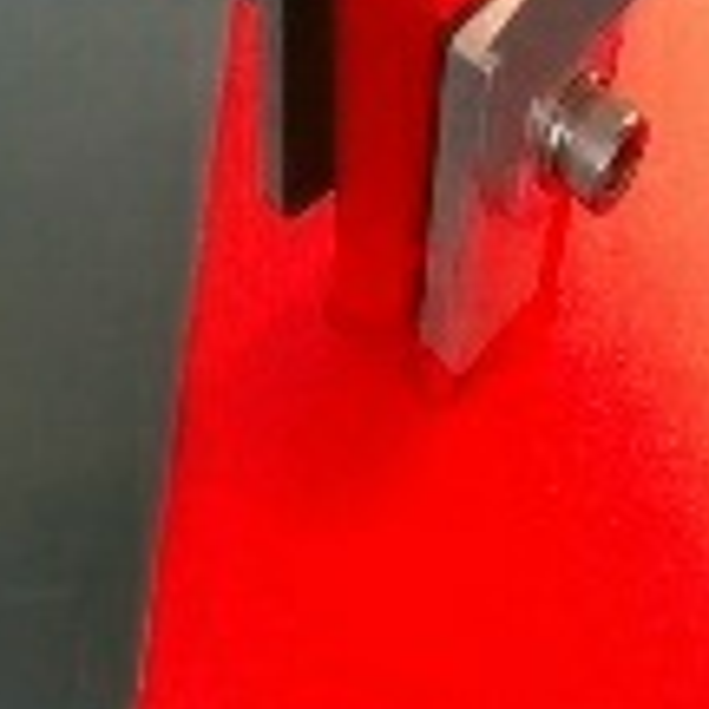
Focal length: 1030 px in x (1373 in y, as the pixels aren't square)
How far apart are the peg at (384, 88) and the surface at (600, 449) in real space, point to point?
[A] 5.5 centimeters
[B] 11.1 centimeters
[A]

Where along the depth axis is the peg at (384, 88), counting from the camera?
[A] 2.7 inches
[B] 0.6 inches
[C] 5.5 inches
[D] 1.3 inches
[C]

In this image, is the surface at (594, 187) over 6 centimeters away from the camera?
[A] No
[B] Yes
[B]

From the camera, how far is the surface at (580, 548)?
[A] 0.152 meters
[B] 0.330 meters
[A]

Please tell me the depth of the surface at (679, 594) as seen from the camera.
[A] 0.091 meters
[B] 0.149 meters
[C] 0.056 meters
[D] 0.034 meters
[B]

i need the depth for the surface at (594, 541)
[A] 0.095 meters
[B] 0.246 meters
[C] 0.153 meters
[C]

